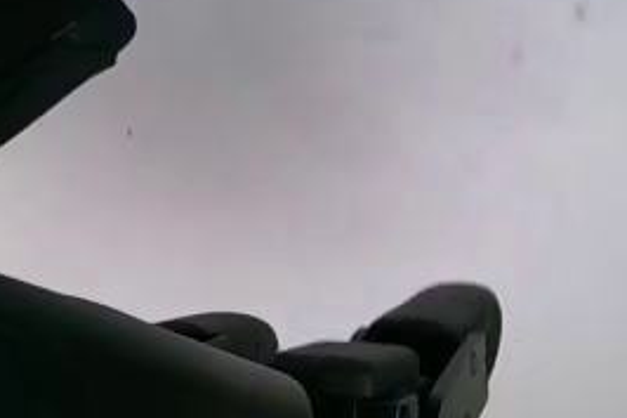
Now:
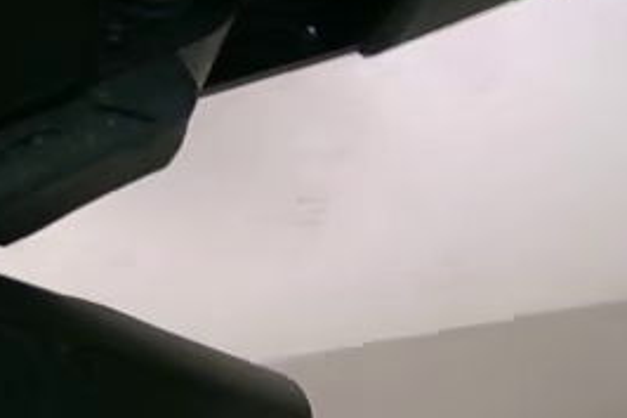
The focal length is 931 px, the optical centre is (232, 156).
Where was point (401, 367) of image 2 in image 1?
out of view
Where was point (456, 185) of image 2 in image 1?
out of view
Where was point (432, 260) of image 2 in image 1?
out of view
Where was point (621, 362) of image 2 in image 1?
out of view
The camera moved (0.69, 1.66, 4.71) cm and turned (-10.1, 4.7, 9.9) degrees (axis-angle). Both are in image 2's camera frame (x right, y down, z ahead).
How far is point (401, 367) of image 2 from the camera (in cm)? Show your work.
Same point in image 1: out of view, so can't triangulate
Depth ≈ 69.5 cm
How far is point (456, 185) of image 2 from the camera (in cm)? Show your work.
Same point in image 1: out of view, so can't triangulate
Depth ≈ 50.8 cm
